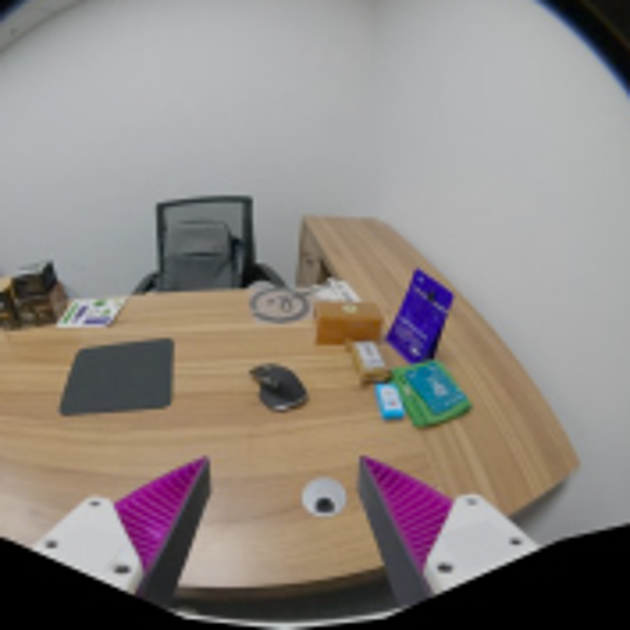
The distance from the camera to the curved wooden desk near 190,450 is 17.7 inches.
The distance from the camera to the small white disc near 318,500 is 16.2 inches.
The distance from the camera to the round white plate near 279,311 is 32.0 inches.
